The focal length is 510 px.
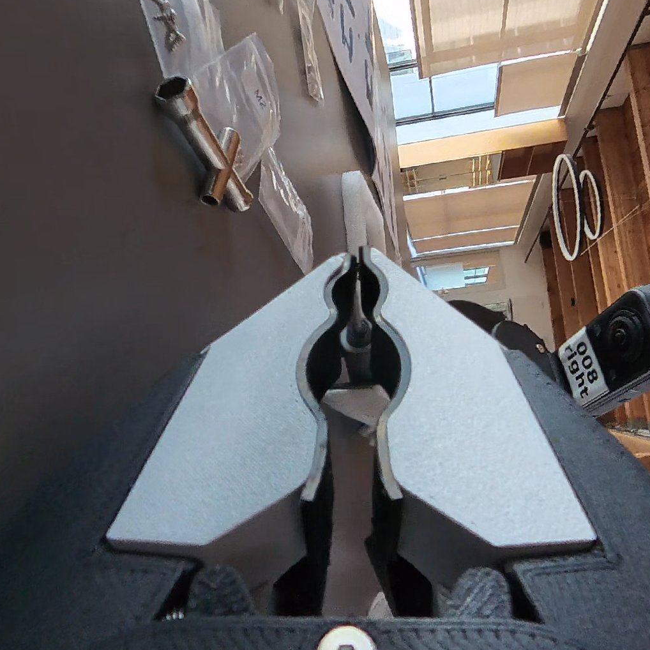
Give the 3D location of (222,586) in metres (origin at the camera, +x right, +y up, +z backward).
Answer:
(-0.012, -0.030, -0.062)

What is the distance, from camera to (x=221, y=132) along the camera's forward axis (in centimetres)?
16.0

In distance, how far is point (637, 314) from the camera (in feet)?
0.802

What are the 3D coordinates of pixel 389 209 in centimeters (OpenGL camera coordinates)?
(8.8, 15.7, -67.2)

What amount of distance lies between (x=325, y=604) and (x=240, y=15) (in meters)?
0.248

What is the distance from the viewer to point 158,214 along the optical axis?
0.429 ft

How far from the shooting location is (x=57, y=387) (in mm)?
95

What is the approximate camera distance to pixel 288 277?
8.91 inches

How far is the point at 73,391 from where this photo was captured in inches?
3.86

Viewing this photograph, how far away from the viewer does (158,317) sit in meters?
0.127

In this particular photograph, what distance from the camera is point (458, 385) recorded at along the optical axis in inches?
3.43

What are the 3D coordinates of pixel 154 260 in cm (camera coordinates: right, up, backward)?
(-4.1, 1.6, -12.7)

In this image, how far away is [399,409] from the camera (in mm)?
83
